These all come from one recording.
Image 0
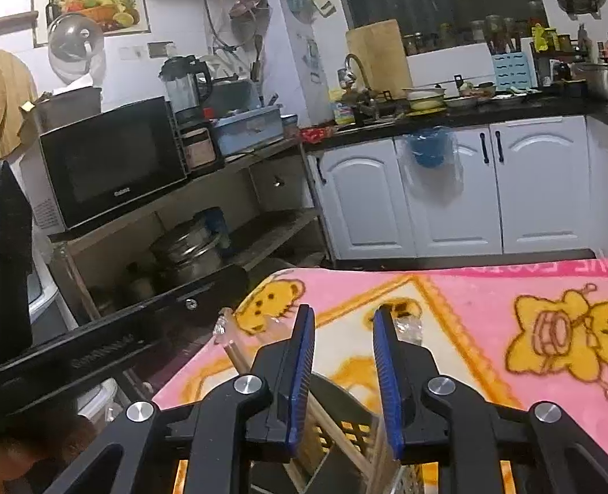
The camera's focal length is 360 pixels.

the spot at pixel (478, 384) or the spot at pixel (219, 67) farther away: The spot at pixel (219, 67)
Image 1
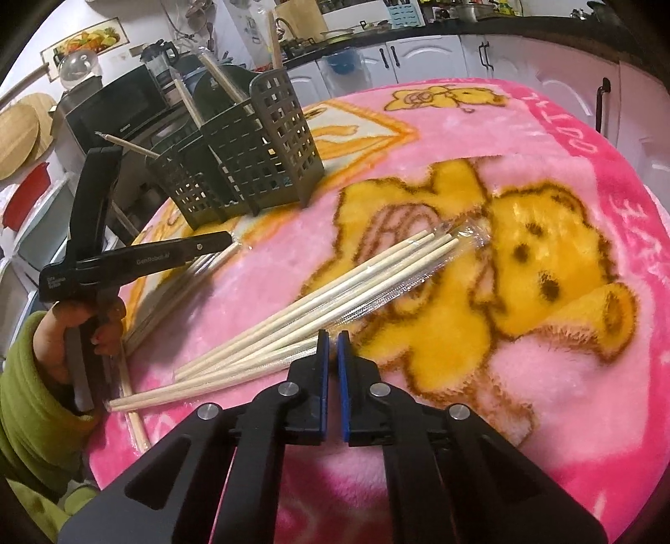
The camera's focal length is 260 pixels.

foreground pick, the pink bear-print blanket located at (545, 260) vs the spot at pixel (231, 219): The pink bear-print blanket located at (545, 260)
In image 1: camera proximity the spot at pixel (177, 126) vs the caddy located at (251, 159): The caddy located at (251, 159)
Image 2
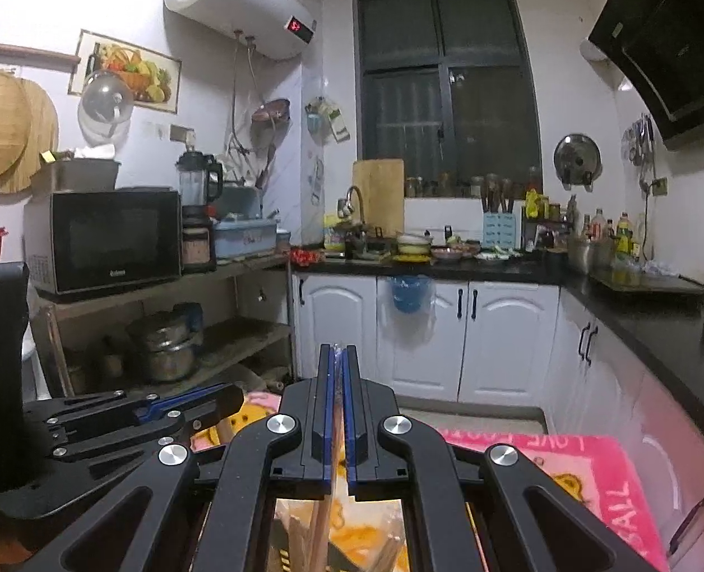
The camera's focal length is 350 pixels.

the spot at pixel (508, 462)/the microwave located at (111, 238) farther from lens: The microwave located at (111, 238)
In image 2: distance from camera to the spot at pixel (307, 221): 199.2 centimetres
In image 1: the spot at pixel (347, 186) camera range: 21.8 centimetres
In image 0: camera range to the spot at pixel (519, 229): 130.1 centimetres
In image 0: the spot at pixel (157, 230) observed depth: 138.8 centimetres
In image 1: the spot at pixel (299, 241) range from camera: 19.3 centimetres
